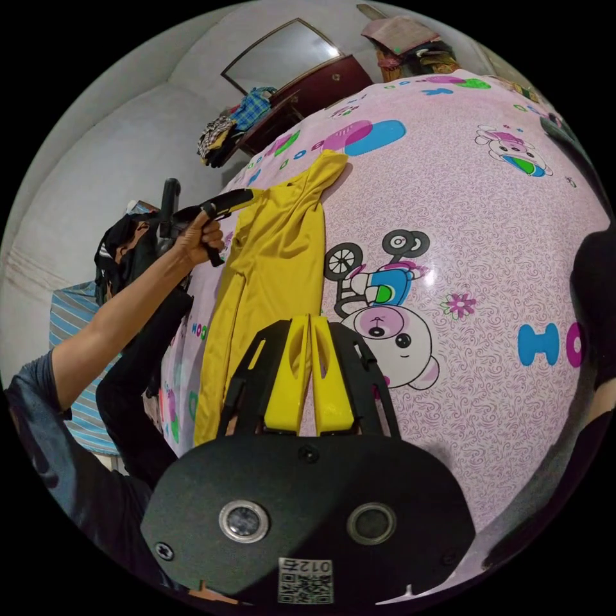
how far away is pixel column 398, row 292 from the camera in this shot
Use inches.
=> 5.6 in or so.
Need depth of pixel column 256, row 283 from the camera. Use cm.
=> I'd say 26.5 cm.
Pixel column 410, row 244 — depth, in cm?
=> Close to 14.2 cm.
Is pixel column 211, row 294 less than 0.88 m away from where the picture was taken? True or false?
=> True.
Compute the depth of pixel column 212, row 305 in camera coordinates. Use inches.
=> 15.4 in from the camera.
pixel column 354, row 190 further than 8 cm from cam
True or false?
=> True.
